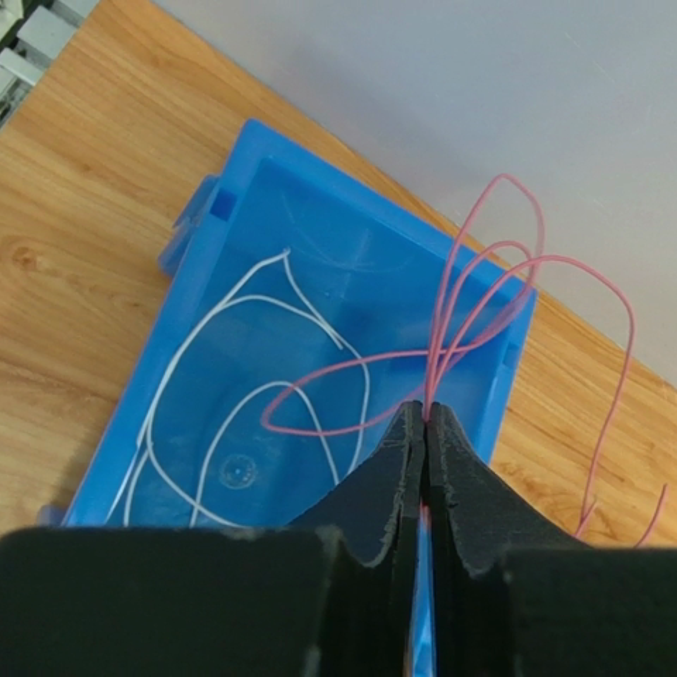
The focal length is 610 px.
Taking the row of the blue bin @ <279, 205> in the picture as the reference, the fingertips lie below it.
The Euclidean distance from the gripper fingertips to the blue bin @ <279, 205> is 151 mm.
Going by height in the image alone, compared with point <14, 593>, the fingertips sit higher.
